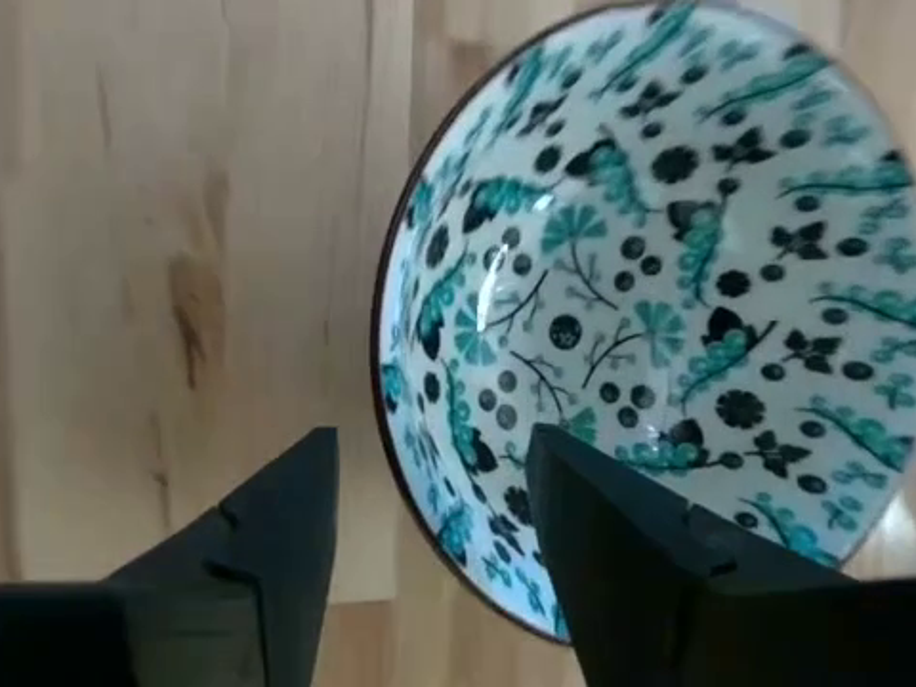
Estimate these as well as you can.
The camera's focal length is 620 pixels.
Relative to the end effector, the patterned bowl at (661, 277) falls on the right.
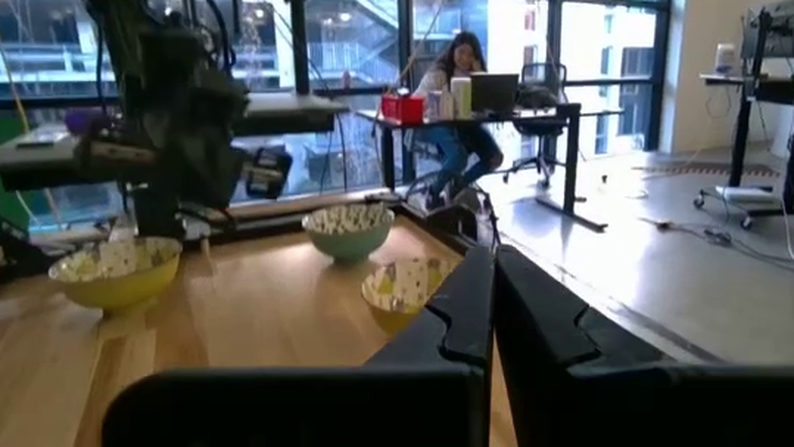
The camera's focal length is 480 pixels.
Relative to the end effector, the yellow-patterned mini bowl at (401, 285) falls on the left.
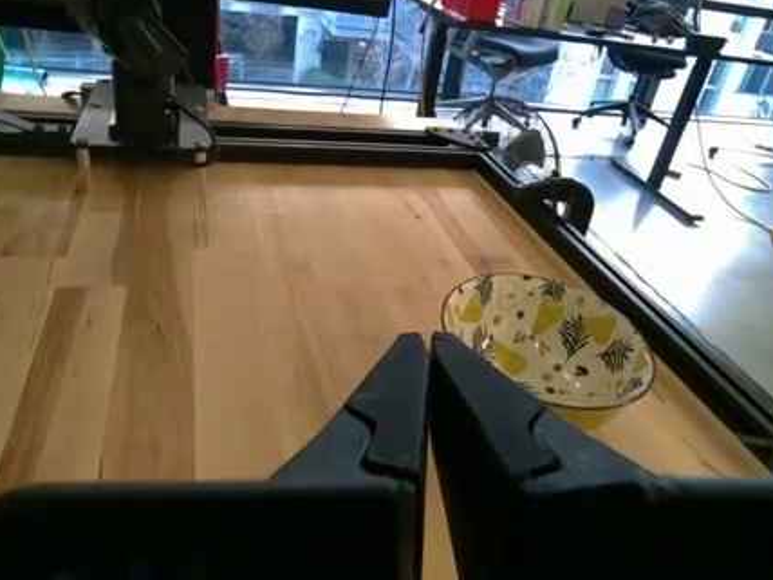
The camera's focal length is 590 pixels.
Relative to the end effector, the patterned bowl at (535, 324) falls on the right.
